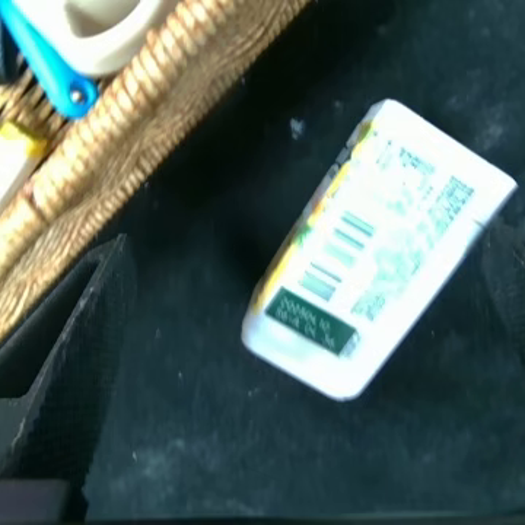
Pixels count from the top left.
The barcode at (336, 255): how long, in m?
0.024
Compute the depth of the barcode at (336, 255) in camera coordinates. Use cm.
12.8
